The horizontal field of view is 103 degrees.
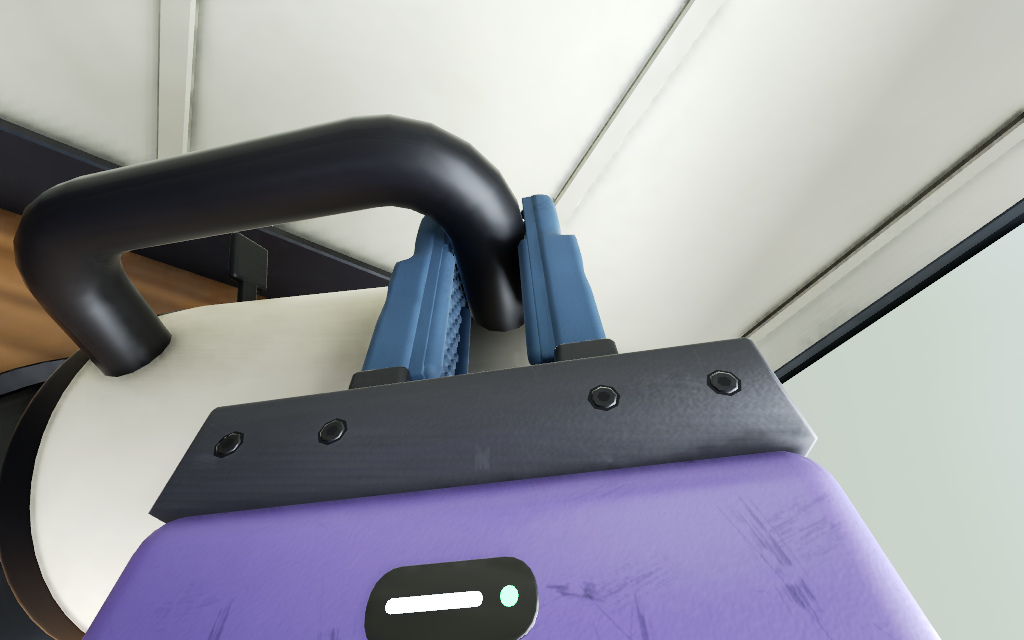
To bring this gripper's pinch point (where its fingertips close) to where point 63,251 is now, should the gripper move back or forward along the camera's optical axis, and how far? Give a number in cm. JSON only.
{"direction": "back", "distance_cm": 3.5}

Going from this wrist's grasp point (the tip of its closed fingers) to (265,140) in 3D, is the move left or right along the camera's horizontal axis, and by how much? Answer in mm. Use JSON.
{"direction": "left", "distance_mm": 57}

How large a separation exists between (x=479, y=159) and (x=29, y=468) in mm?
180

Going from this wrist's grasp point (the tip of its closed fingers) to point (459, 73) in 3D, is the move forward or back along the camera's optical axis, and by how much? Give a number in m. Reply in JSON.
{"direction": "forward", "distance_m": 0.151}

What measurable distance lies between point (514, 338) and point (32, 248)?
0.14 m

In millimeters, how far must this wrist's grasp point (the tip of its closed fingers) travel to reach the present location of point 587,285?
62

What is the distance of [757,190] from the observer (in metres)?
0.37

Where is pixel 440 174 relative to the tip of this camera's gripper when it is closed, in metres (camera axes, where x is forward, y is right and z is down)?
(-0.045, -0.011, -0.007)

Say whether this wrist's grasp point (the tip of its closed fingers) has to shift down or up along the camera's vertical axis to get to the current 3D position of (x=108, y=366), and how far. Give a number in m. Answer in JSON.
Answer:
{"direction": "down", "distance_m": 0.047}

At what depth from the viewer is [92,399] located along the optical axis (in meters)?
0.14

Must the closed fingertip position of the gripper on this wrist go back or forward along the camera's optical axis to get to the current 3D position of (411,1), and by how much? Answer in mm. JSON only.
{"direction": "forward", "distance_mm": 122}

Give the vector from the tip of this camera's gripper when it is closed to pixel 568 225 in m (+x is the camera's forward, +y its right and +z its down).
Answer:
(0.238, 0.061, -0.059)

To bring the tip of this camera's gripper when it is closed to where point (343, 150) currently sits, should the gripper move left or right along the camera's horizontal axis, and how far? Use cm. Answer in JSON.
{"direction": "left", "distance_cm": 3.5}

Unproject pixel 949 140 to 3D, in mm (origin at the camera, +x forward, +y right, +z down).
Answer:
(352, 377, -155)

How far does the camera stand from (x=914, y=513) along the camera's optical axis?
406 millimetres

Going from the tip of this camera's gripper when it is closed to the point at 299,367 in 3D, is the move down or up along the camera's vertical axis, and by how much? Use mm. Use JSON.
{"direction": "down", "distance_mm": 47}

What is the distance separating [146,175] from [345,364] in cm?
7.4

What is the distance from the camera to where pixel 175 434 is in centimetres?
13.6

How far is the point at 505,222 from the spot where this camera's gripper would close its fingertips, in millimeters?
33

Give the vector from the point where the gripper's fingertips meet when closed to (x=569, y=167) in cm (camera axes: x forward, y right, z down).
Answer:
(20.1, 5.6, -10.1)
